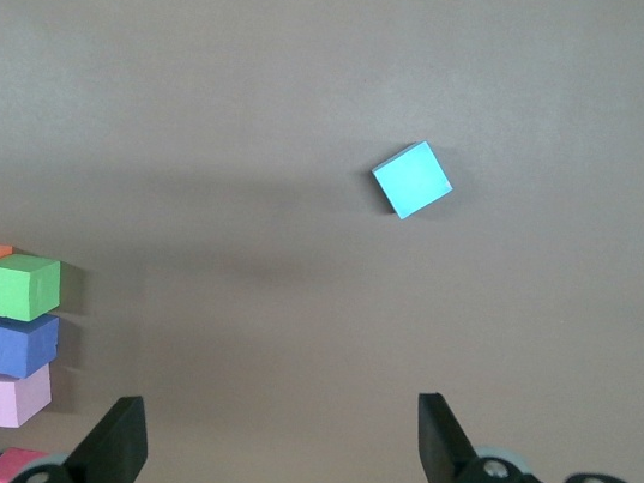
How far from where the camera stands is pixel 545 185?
0.526 meters

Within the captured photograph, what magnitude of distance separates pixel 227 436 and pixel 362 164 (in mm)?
393

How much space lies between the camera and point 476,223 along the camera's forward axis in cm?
53.8

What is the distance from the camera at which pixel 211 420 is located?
607 millimetres

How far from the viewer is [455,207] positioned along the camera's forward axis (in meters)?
0.536

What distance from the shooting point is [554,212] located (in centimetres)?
53.1

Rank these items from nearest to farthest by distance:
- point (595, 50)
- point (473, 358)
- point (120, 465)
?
point (120, 465) < point (595, 50) < point (473, 358)

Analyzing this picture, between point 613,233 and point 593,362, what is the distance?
0.158 meters

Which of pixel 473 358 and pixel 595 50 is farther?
pixel 473 358

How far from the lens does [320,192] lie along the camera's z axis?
0.543 m

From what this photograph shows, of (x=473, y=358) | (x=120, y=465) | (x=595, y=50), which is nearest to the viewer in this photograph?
(x=120, y=465)

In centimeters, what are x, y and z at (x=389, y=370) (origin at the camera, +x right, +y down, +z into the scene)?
(8.3, 16.0, 57.9)

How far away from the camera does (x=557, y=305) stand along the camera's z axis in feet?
1.807

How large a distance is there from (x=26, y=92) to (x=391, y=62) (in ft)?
1.416

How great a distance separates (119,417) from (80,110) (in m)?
0.513

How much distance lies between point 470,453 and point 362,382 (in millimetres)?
483

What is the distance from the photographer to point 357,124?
1.724ft

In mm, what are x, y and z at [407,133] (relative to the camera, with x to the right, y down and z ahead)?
(96, -122, 524)

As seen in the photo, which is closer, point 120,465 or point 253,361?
point 120,465

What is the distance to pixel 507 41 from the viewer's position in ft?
1.637

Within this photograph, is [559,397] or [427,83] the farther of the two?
[559,397]

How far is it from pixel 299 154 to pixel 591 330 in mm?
404

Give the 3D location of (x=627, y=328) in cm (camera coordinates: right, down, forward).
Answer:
(36.1, 10.3, 55.1)
